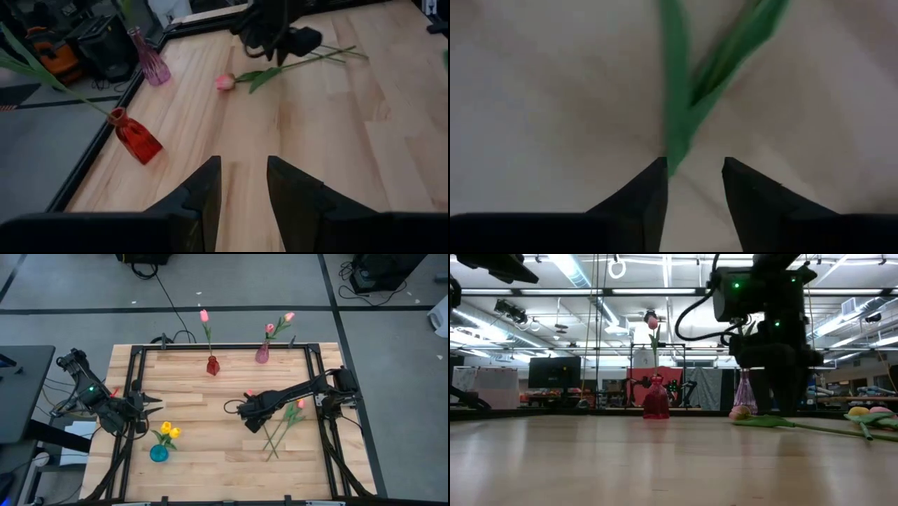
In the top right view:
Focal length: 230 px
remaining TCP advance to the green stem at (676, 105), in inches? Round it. Roughly 1 in ahead of the tips.
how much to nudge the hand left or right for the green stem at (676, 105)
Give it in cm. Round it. My estimate is 1 cm left.
